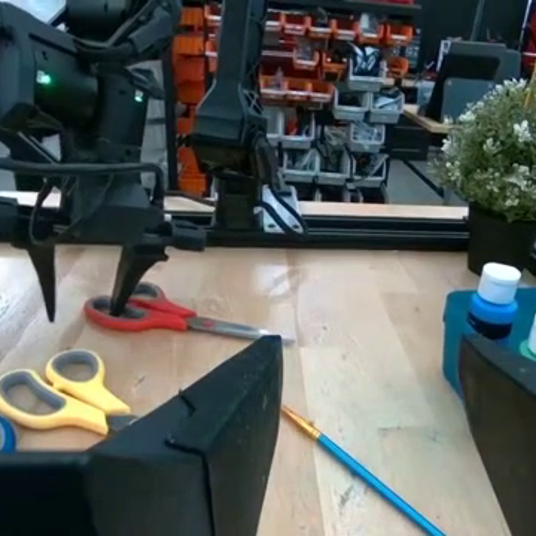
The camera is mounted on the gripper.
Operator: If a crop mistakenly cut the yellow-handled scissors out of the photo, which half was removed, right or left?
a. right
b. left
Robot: b
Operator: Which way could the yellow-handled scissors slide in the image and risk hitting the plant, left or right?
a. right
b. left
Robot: a
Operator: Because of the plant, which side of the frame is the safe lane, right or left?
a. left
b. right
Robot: a
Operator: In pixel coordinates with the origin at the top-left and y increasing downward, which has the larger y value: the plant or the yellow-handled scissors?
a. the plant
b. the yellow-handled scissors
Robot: b
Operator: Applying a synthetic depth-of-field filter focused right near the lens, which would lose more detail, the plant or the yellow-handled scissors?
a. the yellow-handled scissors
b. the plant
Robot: b
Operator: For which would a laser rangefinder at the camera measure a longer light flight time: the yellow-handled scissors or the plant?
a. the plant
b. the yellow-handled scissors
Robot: a
